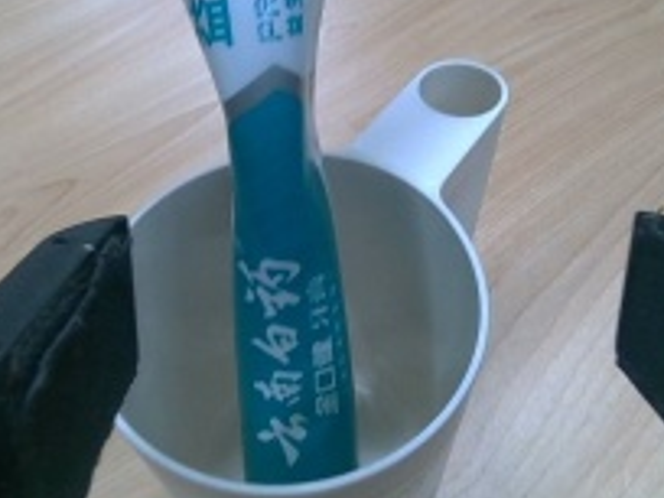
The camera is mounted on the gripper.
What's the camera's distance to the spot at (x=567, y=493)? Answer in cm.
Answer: Along the camera's viewing axis, the spot at (x=567, y=493) is 20.7cm out.
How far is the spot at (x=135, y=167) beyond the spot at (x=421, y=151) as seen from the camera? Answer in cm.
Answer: The difference in camera distance, the spot at (x=135, y=167) minus the spot at (x=421, y=151), is 13.1cm.
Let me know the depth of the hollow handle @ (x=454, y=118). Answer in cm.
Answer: The distance between the lens and the hollow handle @ (x=454, y=118) is 16.3cm.
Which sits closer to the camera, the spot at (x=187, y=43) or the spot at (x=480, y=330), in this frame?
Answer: Between the spot at (x=187, y=43) and the spot at (x=480, y=330), the one that comes first in depth is the spot at (x=480, y=330).
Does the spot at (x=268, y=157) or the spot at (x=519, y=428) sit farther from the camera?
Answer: Of the spot at (x=268, y=157) and the spot at (x=519, y=428), the more distant from the viewpoint is the spot at (x=519, y=428).
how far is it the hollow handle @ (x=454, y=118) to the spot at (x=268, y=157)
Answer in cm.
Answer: In the real scene, the hollow handle @ (x=454, y=118) and the spot at (x=268, y=157) are separated by 6.2cm, point to point.
